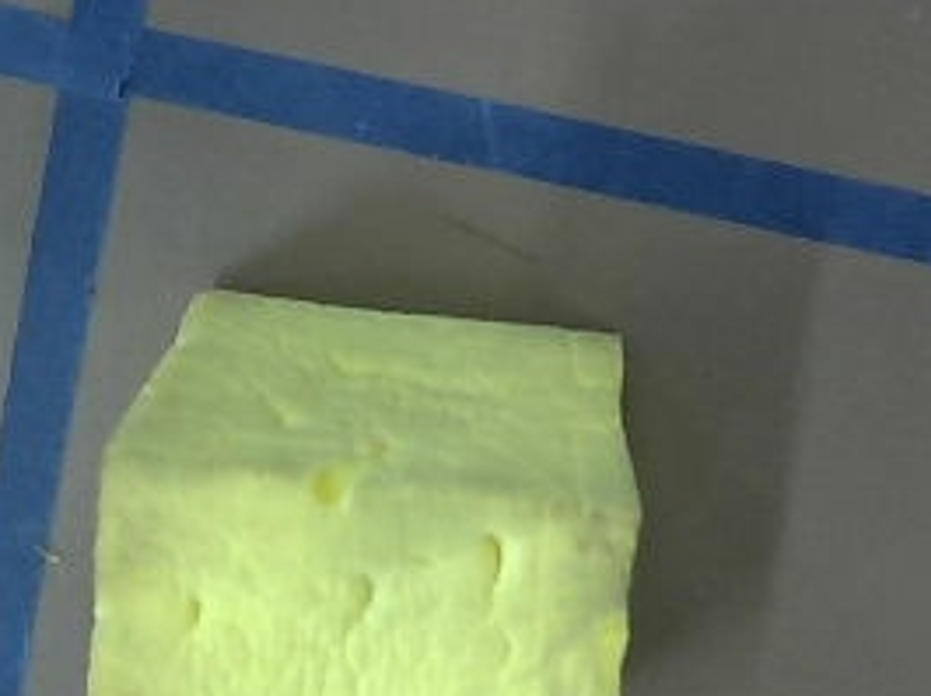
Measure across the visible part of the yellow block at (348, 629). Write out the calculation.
Real size ≈ 5.9 cm
Endpoints: (97, 604), (623, 658)
Size in pixels = sqrt((623 - 97)^2 + (658 - 604)^2) = 529 px
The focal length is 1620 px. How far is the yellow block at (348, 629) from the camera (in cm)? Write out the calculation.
Distance = focal length * real size / size in pixels = 1620 * 5.9 / 529 = 18.1 cm
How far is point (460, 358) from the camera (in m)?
0.22
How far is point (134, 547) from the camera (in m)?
0.18
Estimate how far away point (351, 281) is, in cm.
23.2
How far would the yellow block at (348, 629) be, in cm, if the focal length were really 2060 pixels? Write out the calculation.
Distance = focal length * real size / size in pixels = 2060 * 5.9 / 529 = 23.0 cm
